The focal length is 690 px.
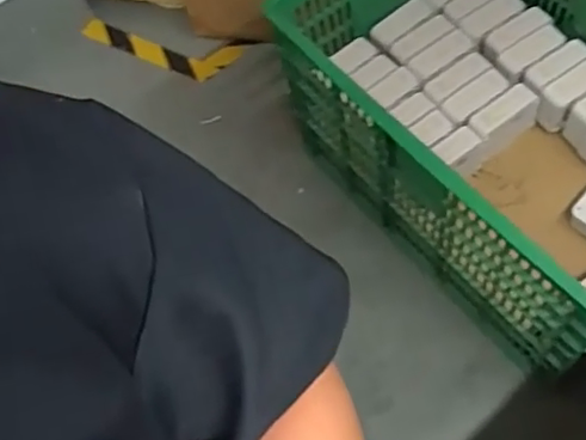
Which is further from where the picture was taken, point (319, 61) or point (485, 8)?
point (485, 8)

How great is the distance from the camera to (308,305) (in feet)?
1.11

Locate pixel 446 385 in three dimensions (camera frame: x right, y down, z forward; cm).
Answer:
(24.6, 26.2, 110.8)

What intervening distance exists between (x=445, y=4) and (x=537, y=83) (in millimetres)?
228

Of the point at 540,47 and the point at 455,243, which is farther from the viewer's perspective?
the point at 540,47

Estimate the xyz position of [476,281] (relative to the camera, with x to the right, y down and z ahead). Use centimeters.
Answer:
(28.4, 9.5, 105.5)

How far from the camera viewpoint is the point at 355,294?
120.5cm

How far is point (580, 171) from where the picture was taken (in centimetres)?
110.7

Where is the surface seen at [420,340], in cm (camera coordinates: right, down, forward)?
(21.4, 19.8, 115.5)

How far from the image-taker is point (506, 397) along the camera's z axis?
1090 millimetres

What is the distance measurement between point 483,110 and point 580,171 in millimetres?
194

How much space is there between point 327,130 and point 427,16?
0.27m

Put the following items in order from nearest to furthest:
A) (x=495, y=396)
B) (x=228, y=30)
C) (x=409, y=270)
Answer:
(x=495, y=396)
(x=409, y=270)
(x=228, y=30)

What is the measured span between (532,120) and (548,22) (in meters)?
0.19

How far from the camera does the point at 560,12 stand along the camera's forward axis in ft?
3.72

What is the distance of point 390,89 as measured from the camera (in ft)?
3.74

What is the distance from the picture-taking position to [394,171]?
1049 millimetres

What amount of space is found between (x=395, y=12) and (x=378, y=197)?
338mm

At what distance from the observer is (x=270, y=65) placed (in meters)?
1.41

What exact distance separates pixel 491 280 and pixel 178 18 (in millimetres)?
928

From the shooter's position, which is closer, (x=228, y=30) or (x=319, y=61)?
(x=319, y=61)

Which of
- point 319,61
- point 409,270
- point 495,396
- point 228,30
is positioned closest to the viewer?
point 319,61

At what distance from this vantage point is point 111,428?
0.709ft
